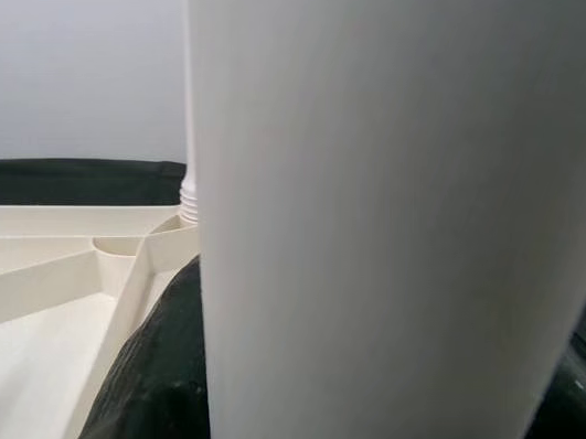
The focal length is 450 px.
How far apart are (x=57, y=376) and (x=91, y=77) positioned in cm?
35.5

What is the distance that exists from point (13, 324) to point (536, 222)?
1.000ft

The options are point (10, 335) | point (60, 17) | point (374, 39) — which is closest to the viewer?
point (374, 39)

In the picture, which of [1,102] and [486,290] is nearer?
[486,290]

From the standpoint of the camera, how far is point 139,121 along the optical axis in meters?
0.495

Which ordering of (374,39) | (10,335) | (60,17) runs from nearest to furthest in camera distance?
(374,39), (10,335), (60,17)

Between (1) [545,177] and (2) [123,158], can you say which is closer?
(1) [545,177]

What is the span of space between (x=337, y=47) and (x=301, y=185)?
14 millimetres

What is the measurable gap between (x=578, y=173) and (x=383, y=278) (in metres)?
0.022

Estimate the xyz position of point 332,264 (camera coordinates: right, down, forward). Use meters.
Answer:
(0.004, 0.005, 0.050)

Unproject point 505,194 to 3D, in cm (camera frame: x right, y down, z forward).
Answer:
(2.2, -0.3, 4.6)

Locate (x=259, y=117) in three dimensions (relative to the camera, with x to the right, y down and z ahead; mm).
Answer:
(-4, -11, 47)

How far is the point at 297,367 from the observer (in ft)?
0.183

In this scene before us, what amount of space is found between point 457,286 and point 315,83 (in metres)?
0.027

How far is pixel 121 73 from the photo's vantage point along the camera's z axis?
1.567 ft

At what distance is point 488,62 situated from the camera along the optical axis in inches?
1.60

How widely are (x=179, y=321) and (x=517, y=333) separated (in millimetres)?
45

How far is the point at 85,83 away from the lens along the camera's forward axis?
481mm

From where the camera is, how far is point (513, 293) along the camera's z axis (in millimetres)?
51

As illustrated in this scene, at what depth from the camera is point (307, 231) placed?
0.050m

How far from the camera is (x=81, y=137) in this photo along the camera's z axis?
50.1cm

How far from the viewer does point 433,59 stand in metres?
0.041

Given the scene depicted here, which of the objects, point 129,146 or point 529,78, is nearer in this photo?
point 529,78
